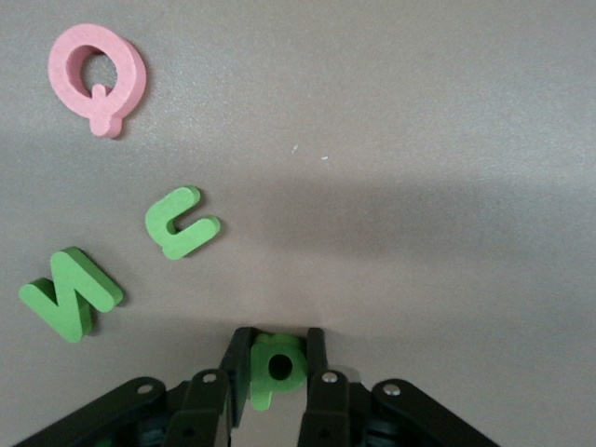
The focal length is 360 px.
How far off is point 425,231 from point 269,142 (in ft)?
0.240

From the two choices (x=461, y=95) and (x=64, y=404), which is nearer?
(x=461, y=95)

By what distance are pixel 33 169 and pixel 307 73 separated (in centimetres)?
11.8

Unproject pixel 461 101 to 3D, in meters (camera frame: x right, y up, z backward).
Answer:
(0.062, 0.049, -0.139)

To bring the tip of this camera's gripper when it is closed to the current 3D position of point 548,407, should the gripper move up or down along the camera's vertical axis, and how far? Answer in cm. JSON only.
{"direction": "down", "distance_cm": 2.0}

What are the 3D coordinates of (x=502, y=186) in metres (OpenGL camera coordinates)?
(0.082, 0.016, -0.145)

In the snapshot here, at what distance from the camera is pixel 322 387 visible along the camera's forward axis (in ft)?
0.372

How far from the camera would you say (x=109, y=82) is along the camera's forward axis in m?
0.139

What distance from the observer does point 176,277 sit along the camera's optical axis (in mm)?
154

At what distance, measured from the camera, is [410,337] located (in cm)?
15.8

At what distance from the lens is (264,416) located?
0.166m

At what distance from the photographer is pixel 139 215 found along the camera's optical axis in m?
0.149

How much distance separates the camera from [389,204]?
0.147 metres

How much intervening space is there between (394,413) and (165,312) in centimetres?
10.3

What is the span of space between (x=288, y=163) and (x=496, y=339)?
0.119m

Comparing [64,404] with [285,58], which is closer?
[285,58]

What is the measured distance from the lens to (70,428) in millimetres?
92

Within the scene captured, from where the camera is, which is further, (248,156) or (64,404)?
(64,404)

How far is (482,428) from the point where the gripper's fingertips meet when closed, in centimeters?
10.0

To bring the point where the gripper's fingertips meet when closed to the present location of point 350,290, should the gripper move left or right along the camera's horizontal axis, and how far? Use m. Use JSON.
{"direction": "right", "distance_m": 0.031}

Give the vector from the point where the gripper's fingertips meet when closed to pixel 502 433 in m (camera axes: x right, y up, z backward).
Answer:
(0.104, -0.034, -0.002)

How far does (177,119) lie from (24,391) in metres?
0.144

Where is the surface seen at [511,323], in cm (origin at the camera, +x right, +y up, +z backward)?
(9.2, -4.2, -15.6)

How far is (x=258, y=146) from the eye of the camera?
14.3cm

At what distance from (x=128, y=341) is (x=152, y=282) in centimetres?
3.1
